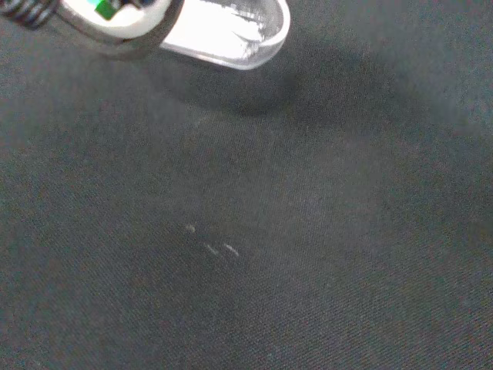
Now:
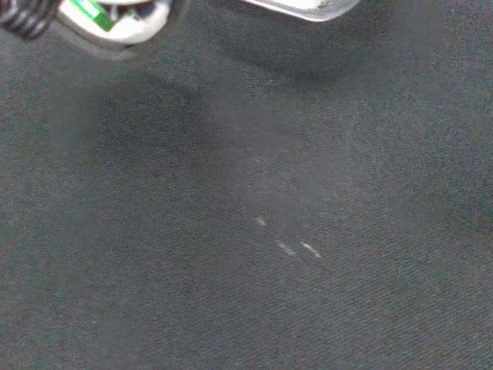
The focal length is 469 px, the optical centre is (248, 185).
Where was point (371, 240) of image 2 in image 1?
[281, 241]
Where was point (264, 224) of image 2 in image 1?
[195, 230]
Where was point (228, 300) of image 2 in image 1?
[162, 289]
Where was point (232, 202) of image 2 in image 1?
[169, 213]
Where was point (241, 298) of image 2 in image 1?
[173, 288]
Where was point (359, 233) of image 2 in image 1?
[271, 236]
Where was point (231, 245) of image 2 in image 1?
[167, 247]
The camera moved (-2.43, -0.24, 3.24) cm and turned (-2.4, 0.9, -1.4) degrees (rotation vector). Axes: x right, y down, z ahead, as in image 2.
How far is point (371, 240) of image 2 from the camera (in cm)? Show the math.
In image 1: (281, 241)
Lens distortion: small
Corrected for the turn = (281, 241) rotated by (2.4, -0.9, 1.4) degrees = (272, 222)
Parallax in x = 272 - 371 = -99 px
Pixels from centre = 272 - 248 = 24 px
Depth = (focal length * move right - pixels from centre * move ahead) / parallax = (469 * (-2.43) - 24 * 3.24) / (-99) = (-1139.67 - 77.76) / (-99) = -1217.43 / (-99) = 12.3 cm
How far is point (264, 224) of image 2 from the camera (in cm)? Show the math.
In image 1: (195, 230)
Lens distortion: small
Corrected for the turn = (195, 230) rotated by (2.4, -0.9, 1.4) degrees = (187, 209)
Parallax in x = 187 - 264 = -77 px
Pixels from centre = 187 - 248 = -61 px
Depth = (focal length * move right - pixels from centre * move ahead) / parallax = (469 * (-2.43) - (-61) * 3.24) / (-77) = (-1139.67 - (-197.64)) / (-77) = -942.03 / (-77) = 12.2 cm
